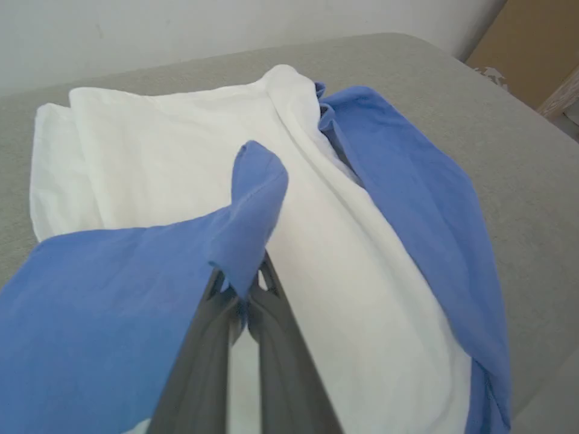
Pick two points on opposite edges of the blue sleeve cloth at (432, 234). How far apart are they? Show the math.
Actual size ~ 27.7 cm
Endpoints: (362, 87), (510, 395)
Size in the image = sqrt((510 - 362)**2 + (395 - 87)**2) = 342 px
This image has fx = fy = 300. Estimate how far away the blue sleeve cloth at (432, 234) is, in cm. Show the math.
Distance = focal length * actual size / size in the image = 300 * 27.7 / 342 = 24.3 cm
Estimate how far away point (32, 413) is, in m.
0.153
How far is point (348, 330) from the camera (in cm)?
19.9
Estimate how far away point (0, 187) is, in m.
0.234
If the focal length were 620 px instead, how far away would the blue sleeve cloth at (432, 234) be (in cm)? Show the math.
Distance = focal length * actual size / size in the image = 620 * 27.7 / 342 = 50.2 cm
